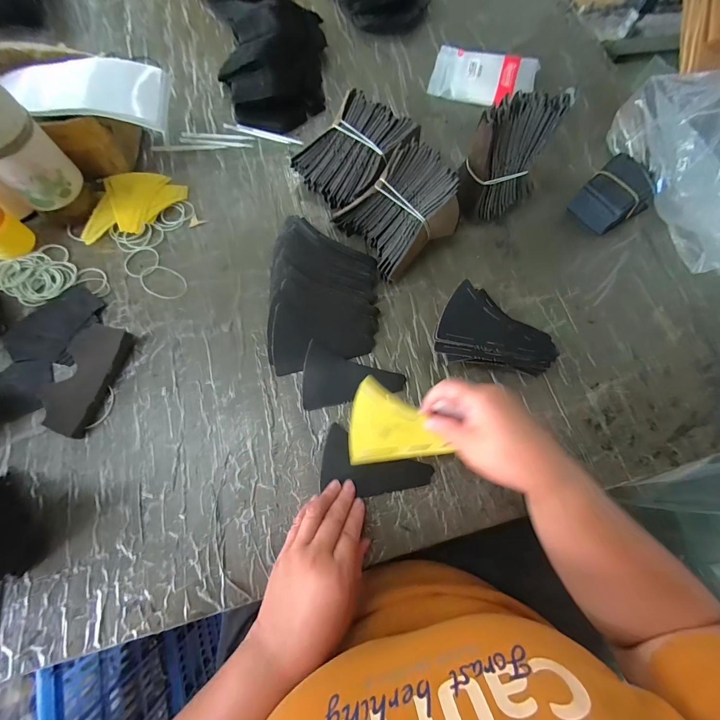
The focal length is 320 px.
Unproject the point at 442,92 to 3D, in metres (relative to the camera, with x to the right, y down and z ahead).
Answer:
(0.139, -0.452, 0.548)

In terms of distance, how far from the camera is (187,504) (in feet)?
1.138

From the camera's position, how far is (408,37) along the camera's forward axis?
593 mm

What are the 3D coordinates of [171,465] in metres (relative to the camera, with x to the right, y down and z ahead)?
(-0.209, 0.117, 0.359)

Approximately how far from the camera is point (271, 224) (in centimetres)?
46.6

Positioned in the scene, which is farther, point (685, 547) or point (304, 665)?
point (685, 547)

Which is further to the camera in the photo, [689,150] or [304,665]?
[689,150]

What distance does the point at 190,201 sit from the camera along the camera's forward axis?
47.4cm

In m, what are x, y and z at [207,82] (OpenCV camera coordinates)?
(-0.255, -0.466, 0.544)

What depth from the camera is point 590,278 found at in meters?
0.454

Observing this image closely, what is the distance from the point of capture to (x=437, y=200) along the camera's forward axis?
39.6cm

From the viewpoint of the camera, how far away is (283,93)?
505mm

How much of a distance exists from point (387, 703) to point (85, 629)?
0.975 ft

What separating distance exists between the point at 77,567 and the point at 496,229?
2.124 ft

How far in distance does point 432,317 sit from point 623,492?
0.560 meters

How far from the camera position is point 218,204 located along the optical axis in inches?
18.72

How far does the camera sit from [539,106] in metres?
0.378

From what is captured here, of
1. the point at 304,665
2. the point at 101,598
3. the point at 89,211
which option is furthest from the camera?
the point at 89,211

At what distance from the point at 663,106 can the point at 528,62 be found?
23.5 cm

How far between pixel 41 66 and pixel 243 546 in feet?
2.141

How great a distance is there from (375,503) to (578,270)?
420 mm

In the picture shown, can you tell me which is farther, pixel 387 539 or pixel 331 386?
pixel 331 386

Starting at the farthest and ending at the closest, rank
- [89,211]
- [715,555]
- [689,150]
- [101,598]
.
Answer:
[715,555], [89,211], [689,150], [101,598]
